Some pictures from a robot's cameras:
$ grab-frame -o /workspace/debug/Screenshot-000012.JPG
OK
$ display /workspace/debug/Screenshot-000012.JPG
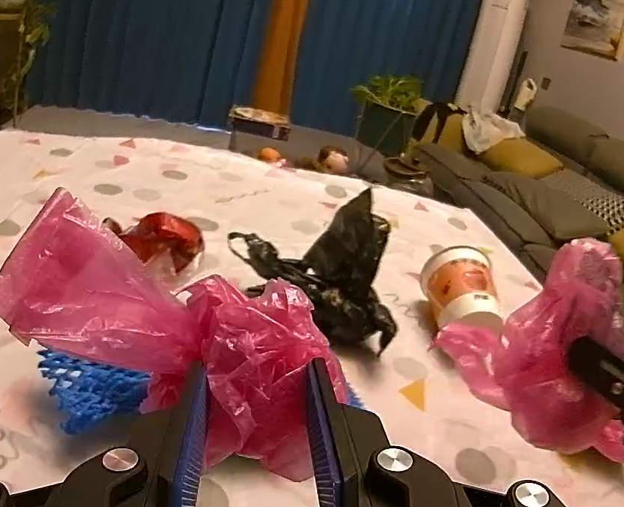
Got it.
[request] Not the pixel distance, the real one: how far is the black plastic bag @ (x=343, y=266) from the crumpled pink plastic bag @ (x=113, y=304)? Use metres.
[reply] 0.26
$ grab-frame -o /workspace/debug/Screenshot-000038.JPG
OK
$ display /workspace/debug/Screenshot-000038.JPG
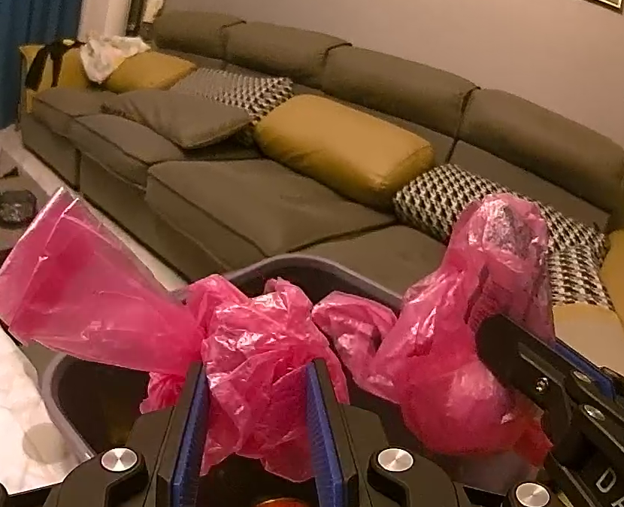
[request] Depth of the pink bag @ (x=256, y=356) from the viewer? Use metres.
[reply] 0.12
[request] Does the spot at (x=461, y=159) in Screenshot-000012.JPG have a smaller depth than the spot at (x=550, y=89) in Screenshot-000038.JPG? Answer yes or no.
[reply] No.
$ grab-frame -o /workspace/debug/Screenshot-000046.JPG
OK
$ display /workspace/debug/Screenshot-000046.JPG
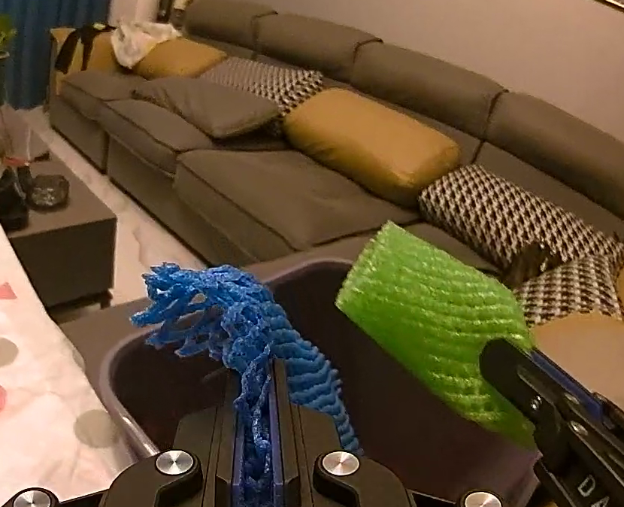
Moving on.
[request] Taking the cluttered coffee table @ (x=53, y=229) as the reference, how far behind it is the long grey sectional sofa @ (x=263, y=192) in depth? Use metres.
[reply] 0.49
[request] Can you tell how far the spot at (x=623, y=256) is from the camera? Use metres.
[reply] 1.15
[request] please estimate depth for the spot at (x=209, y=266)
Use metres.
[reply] 1.53
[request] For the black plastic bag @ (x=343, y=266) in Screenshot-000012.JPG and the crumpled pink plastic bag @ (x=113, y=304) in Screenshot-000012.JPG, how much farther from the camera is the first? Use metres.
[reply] 0.25
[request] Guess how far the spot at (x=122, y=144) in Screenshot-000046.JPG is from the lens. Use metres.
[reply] 1.65
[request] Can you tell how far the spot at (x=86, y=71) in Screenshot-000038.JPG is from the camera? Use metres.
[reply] 2.15
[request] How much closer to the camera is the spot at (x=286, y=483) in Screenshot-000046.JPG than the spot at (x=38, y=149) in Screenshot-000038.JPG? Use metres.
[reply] 1.97
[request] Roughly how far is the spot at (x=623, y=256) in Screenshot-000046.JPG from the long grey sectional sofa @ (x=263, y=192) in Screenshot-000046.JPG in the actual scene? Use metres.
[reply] 1.10
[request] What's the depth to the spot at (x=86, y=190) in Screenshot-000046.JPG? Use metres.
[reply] 0.97
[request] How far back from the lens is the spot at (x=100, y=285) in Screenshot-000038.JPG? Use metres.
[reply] 0.11
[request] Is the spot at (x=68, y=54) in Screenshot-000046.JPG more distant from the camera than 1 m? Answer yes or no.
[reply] Yes.
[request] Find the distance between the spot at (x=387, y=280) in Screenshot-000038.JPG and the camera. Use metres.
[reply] 1.05
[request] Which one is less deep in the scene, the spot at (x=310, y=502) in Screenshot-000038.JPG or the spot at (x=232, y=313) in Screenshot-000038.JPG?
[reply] spot at (x=232, y=313) in Screenshot-000038.JPG
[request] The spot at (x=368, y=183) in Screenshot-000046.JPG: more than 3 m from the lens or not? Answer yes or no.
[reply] No.
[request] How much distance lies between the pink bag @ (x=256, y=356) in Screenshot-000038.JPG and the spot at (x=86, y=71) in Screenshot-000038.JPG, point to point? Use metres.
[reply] 2.58
